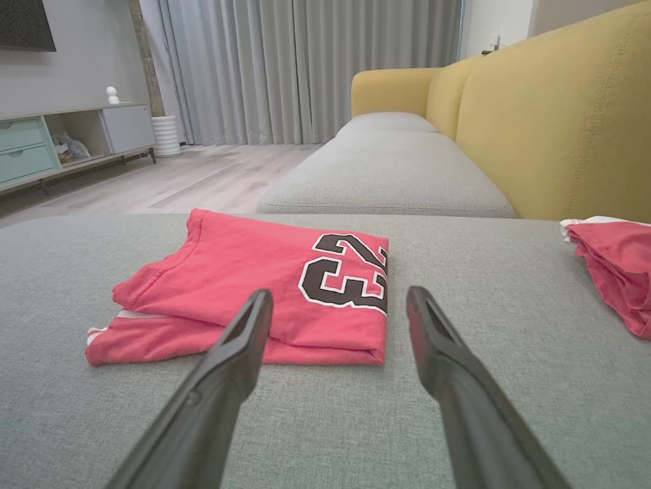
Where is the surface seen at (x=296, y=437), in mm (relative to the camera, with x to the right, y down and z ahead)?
(-16, 109, 181)

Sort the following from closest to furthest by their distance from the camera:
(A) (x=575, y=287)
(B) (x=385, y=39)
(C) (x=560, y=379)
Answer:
(C) (x=560, y=379) < (A) (x=575, y=287) < (B) (x=385, y=39)

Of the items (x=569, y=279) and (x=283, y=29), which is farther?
(x=283, y=29)

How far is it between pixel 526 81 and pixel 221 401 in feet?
3.102

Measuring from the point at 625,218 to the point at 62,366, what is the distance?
79.4 centimetres

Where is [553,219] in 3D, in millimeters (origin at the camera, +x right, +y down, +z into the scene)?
(433, -49, 621)

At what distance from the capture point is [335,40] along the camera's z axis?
3381 mm

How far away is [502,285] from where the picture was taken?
29.2cm

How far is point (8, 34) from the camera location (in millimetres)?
2018

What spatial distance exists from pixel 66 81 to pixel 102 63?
44.2 centimetres

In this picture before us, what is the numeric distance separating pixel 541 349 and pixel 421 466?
0.412 feet

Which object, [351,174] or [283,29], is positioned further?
[283,29]

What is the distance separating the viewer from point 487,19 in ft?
7.390

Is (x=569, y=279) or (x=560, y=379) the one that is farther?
(x=569, y=279)

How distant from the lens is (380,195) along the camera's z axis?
684 millimetres

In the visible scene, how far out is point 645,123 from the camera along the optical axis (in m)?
0.502

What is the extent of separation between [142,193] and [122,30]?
1.923 metres

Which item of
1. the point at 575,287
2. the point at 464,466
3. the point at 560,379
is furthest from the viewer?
the point at 575,287

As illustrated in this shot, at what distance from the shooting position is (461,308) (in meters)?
0.264

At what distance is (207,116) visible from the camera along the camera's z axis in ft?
12.676

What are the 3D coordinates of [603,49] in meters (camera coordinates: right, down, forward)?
(0.440, -0.309, 0.520)

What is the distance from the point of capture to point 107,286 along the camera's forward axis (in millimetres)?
321

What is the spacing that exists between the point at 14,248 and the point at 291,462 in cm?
47.7
